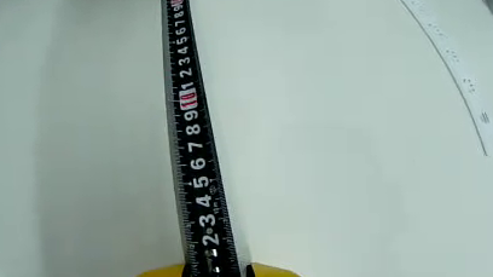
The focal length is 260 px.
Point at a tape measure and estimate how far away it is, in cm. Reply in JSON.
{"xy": [204, 215], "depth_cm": 12.5}
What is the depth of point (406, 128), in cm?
16.4
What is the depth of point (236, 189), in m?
0.14
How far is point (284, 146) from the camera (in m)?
0.15
